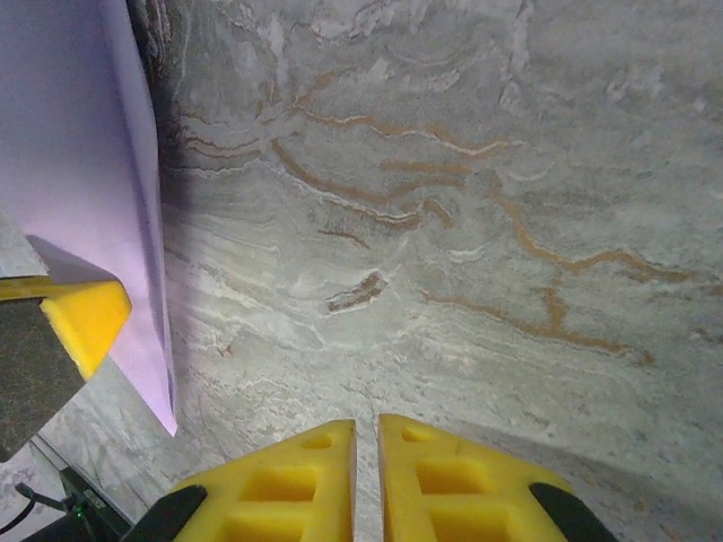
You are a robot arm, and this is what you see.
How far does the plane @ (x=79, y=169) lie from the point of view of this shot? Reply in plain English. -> 16.5 cm.
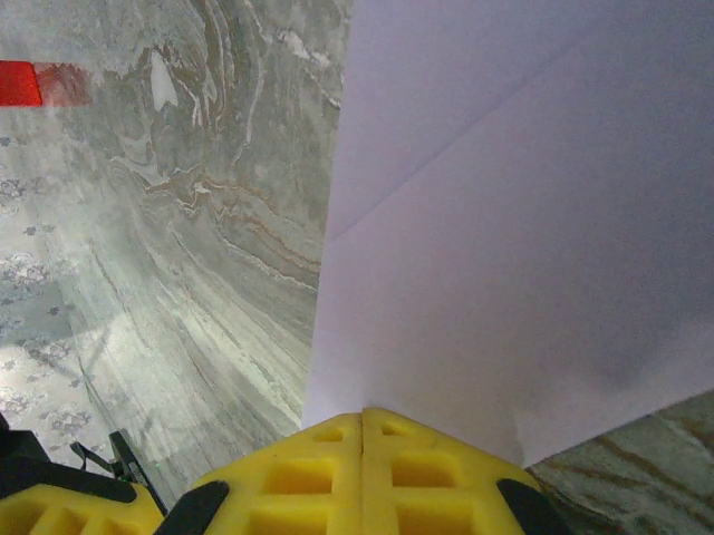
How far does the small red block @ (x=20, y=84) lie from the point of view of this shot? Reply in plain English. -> 30.7 cm.
